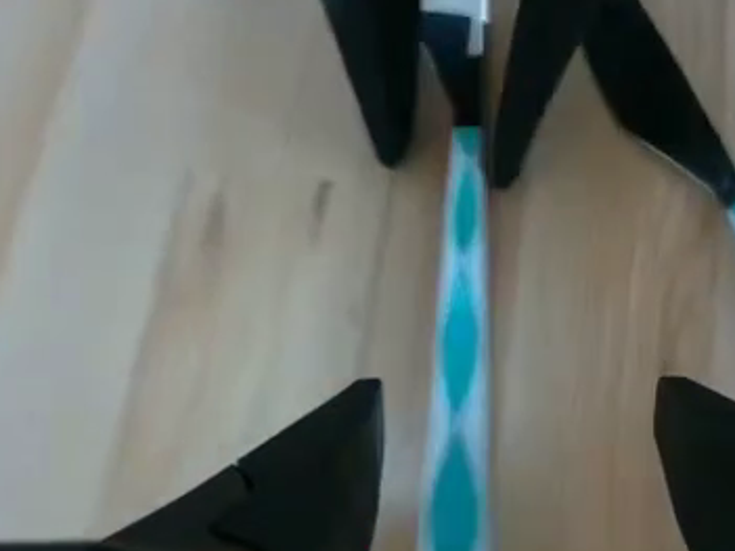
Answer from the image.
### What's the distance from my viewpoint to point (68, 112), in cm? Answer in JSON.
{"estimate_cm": 19.4}

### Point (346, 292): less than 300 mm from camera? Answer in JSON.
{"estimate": true}

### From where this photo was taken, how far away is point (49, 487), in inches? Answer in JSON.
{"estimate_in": 6.4}

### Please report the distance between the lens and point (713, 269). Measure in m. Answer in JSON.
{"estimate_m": 0.139}

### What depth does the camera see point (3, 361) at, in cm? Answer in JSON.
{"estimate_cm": 17.5}

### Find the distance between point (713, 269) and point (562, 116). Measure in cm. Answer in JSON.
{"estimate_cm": 5.0}

